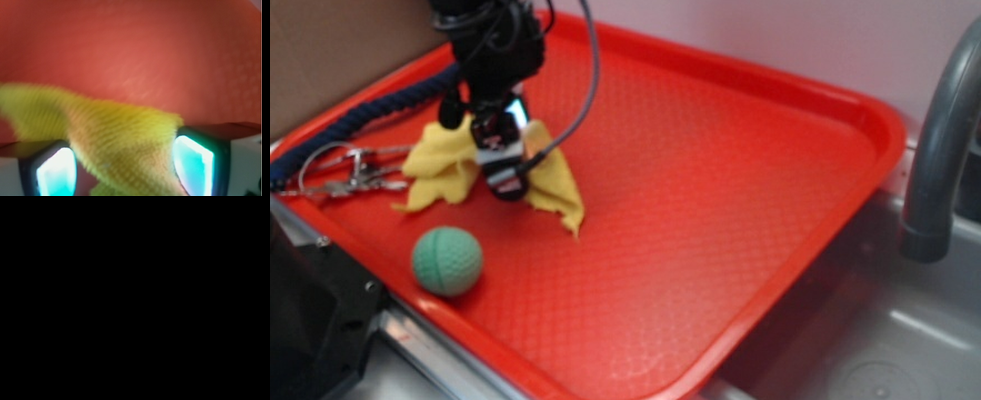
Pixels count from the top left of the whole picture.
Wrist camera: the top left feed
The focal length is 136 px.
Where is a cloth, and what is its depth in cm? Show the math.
Position in the image: (119, 143)
Opposite edges: (11, 123), (171, 158)
Apparent size = sqrt((171 - 11)^2 + (158 - 123)^2) = 164 px
True size: about 10.1 cm
Distance = focal length * true size / apparent size = 136 * 10.1 / 164 = 8.4 cm
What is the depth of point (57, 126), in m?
0.079
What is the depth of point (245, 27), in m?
0.095
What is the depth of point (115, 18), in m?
0.090
